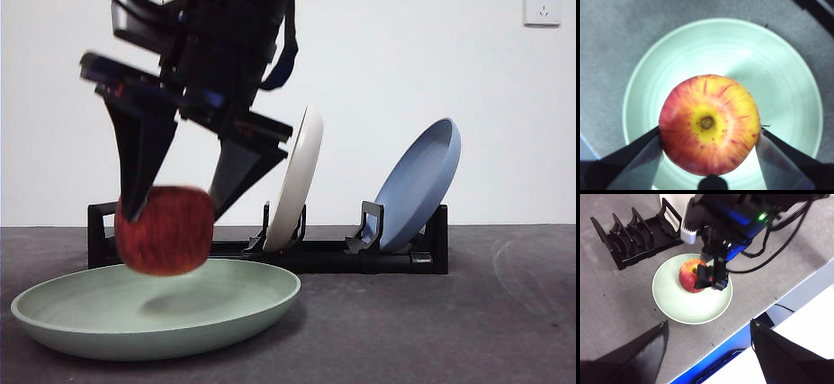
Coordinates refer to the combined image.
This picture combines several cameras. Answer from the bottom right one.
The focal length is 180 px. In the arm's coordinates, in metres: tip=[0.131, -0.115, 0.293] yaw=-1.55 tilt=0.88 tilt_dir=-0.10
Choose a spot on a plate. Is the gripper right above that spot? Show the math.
Plate: at (682, 309)
Spot straight below the gripper: (690, 369)
Error right in the picture ≈ -0.027 m
Error up in the picture ≈ 0.133 m
Picture right, in the arm's axes = (cos(yaw), sin(yaw)) = (cos(-1.55), sin(-1.55)) = (0.021, -1.000)
Picture up, in the arm's axes = (-sin(yaw), cos(yaw)) = (1.000, 0.021)
Move = error right · picture right + error up · picture up = -0.027 · (0.021, -1.000) + 0.133 · (1.000, 0.021) = (0.132, 0.030) m
Goal = tip + move = (0.131, -0.115) + (0.132, 0.030) = (0.263, -0.085) m
Distance to move = √(0.132² + 0.030²) = 0.135 m
Lined up (within 0.02 m)? 0.135 ≥ 0.02, so no
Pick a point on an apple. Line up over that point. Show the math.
Apple: at (691, 274)
Spot straight below the gripper: (690, 369)
Error right in the picture ≈ -0.012 m
Error up in the picture ≈ 0.187 m
Picture right, in the arm's axes = (cos(yaw), sin(yaw)) = (cos(-1.55), sin(-1.55)) = (0.021, -1.000)
Picture up, in the arm's axes = (-sin(yaw), cos(yaw)) = (1.000, 0.021)
Move = error right · picture right + error up · picture up = -0.012 · (0.021, -1.000) + 0.187 · (1.000, 0.021) = (0.187, 0.016) m
Goal = tip + move = (0.131, -0.115) + (0.187, 0.016) = (0.318, -0.099) m
Distance to move = √(0.187² + 0.016²) = 0.188 m
Already lined up (within 0.02 m)? 0.188 ≥ 0.02, so no
